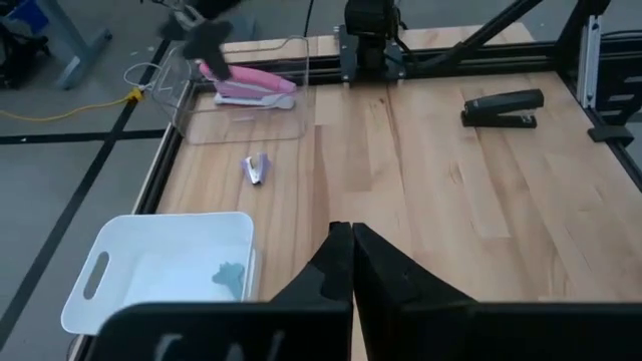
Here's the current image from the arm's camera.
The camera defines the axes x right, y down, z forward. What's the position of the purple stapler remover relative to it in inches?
[-4.4, -0.9, 20.8]

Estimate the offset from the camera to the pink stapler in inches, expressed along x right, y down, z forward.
[-4.9, -6.9, 23.5]

